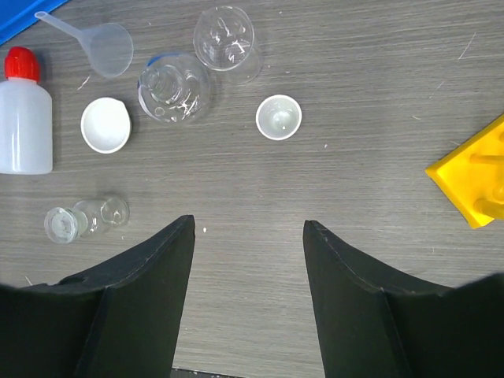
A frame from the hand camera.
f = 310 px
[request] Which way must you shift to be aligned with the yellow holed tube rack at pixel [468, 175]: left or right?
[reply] right
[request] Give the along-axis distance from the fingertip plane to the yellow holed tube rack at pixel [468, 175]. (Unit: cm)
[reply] about 12.2 cm
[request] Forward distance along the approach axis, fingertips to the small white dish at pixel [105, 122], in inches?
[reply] about 8.5 in
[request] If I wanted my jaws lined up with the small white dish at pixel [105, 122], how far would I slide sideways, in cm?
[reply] left by 17.5 cm
